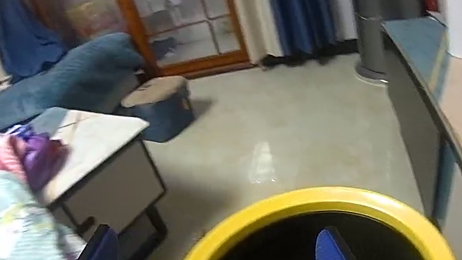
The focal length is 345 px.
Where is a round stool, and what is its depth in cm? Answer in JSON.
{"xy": [163, 109], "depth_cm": 163.0}
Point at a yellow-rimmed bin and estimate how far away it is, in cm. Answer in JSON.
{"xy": [309, 195], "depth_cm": 38.0}
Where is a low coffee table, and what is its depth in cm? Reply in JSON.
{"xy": [107, 164], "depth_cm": 87.7}
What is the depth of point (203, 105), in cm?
196.3
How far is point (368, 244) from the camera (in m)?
0.359
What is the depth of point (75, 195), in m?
0.819
